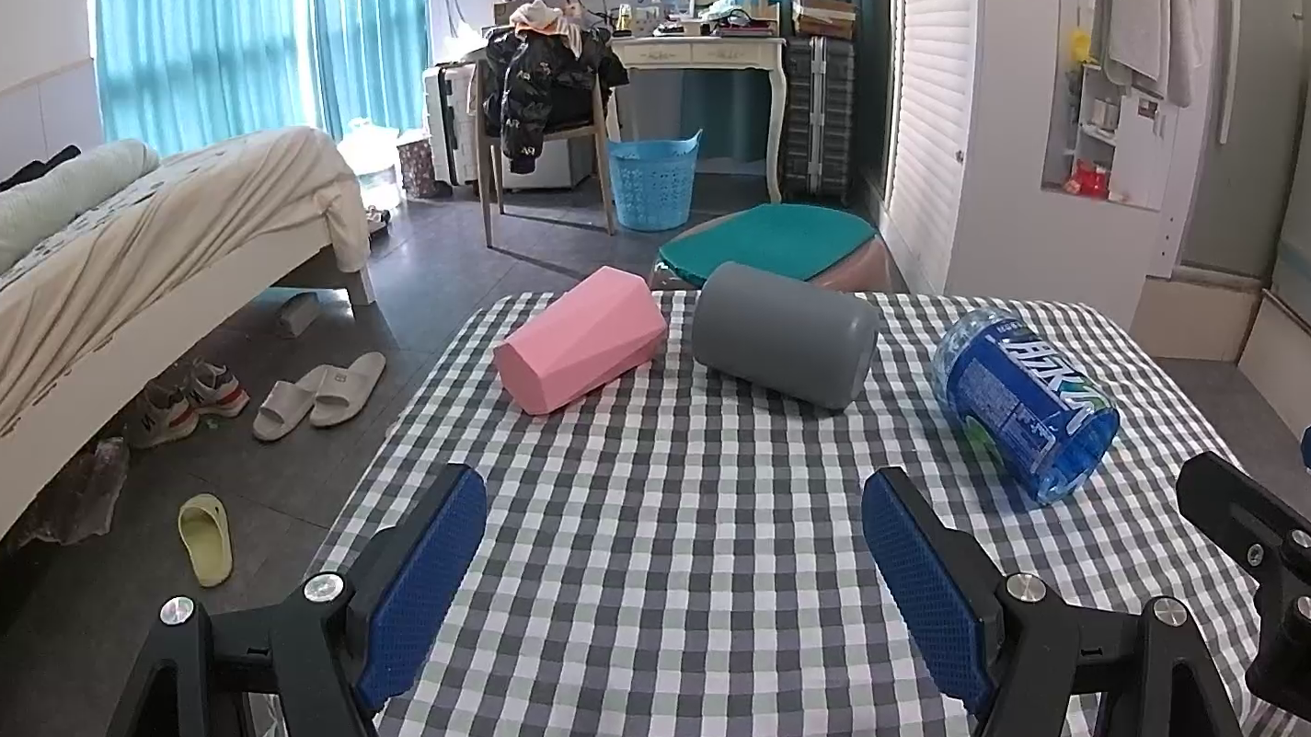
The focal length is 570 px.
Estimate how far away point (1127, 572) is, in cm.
20.1
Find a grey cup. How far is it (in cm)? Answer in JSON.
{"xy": [787, 333], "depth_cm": 32.3}
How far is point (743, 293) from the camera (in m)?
0.337
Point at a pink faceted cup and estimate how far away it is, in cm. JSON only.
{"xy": [580, 351], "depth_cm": 32.8}
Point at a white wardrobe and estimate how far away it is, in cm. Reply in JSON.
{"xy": [952, 16], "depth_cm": 111.8}
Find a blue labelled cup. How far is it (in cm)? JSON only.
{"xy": [1026, 407], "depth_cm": 25.0}
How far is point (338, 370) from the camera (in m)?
1.197
